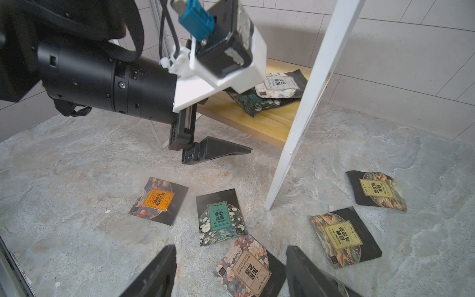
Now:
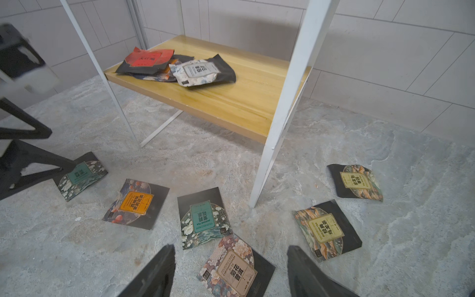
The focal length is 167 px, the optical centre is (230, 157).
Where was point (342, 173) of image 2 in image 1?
[362, 180]
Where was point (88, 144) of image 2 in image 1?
[117, 144]
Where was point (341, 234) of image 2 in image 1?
[359, 242]
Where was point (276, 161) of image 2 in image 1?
[292, 166]
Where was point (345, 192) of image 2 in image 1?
[365, 200]
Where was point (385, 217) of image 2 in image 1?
[408, 228]
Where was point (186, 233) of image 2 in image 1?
[204, 231]
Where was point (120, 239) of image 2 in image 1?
[144, 232]
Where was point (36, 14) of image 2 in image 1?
hidden
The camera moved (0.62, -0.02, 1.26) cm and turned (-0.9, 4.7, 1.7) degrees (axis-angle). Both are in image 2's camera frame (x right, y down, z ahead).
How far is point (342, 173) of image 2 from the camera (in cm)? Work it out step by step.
Same point in image 1: (362, 180)
Lens distortion: small
With the camera's turn undone = (362, 180) rotated by (0.9, -4.7, -1.7) degrees = (341, 173)
Parallax in x = 341 - 342 = -1 px, too small to triangulate
Depth by eye ≈ 35.4 cm
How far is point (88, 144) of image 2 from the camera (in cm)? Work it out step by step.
Same point in image 1: (117, 144)
Lens distortion: small
With the camera's turn undone = (117, 144) rotated by (0.9, -4.7, -1.7) degrees = (95, 144)
Parallax in x = 95 - 88 = 7 px, too small to triangulate
Depth by eye ≈ 40.2 cm
